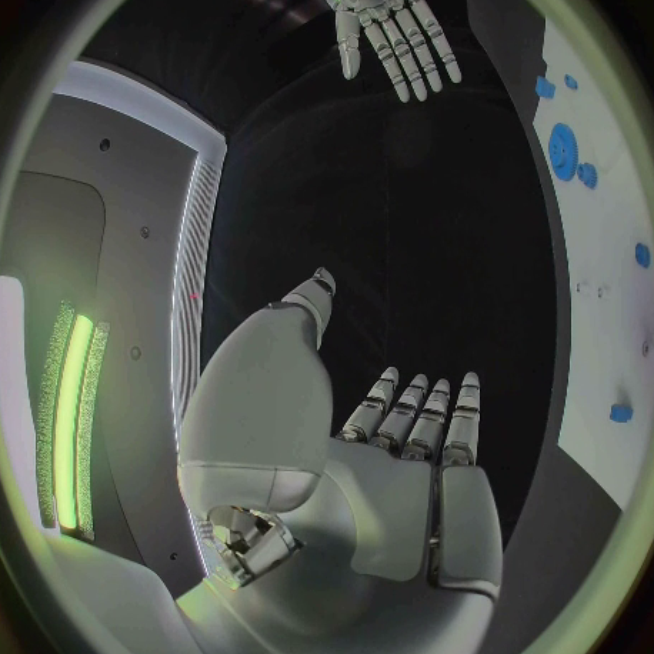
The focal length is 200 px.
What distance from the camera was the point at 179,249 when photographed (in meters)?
1.073

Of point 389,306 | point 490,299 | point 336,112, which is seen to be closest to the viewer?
point 490,299

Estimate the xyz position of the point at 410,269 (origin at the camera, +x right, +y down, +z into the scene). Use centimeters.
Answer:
(21.6, -12.1, 46.8)

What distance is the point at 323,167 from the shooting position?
0.648m

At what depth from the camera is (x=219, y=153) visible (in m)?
1.231

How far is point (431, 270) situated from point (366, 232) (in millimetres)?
214

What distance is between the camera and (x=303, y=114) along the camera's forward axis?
731 millimetres

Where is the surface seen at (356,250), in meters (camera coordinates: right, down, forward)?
(0.088, -0.185, 0.563)

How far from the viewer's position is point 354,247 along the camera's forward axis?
56.6 cm

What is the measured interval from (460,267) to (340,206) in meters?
0.403

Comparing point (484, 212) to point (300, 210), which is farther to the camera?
point (300, 210)

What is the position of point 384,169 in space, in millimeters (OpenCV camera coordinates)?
(177, -392, 510)

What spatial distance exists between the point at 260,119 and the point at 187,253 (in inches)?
35.07

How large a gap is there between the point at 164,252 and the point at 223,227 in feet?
1.449

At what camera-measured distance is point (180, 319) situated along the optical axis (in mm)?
1085

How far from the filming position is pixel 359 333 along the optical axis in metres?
0.548

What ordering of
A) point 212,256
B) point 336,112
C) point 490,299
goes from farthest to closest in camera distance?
point 212,256, point 336,112, point 490,299

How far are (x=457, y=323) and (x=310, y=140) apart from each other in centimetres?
80.4

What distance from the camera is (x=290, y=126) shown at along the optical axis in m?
0.781

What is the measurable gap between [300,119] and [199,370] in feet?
4.460

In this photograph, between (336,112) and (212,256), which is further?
(212,256)

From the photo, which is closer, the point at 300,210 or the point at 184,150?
the point at 300,210

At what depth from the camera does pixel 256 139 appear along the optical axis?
97.3cm
